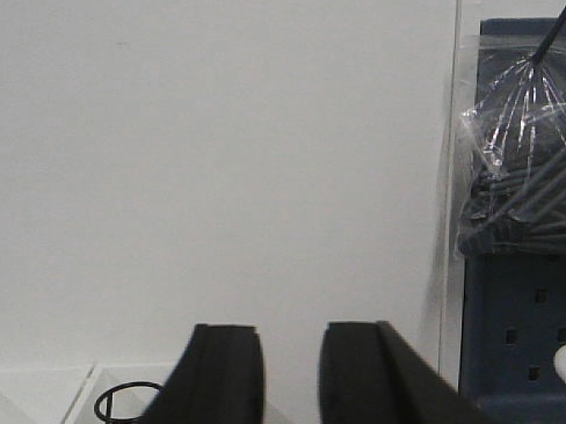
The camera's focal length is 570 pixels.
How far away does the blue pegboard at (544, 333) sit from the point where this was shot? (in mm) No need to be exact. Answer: ~775 millimeters
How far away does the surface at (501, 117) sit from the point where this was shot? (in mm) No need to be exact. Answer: ~695 millimeters
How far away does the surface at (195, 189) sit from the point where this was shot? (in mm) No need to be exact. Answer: ~738 millimeters
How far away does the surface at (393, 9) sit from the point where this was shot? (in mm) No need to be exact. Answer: ~703 millimeters
